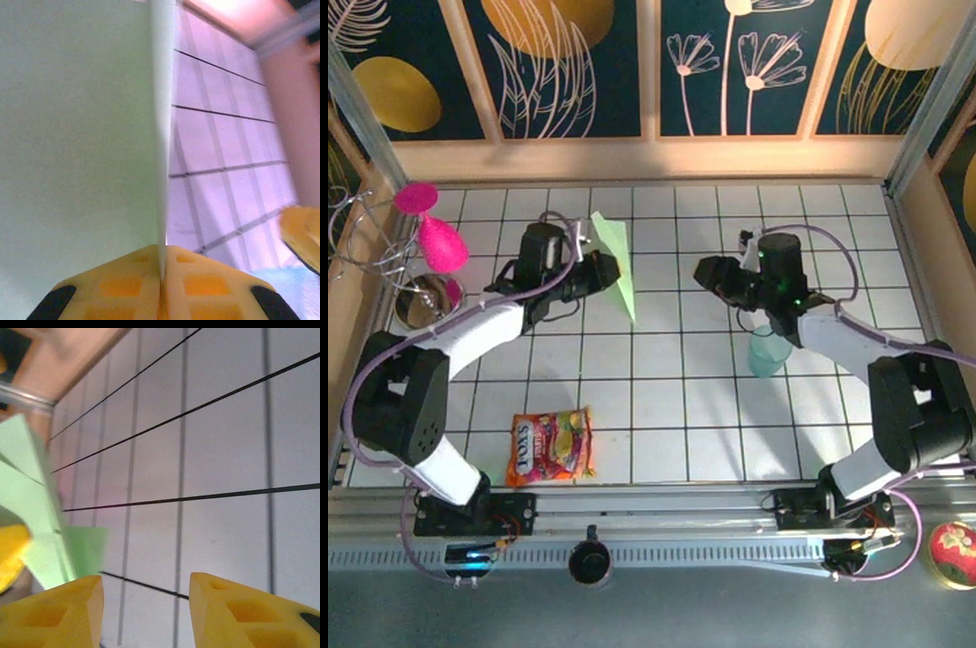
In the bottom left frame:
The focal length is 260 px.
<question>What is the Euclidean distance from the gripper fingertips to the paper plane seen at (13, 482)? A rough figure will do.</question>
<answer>156 mm</answer>
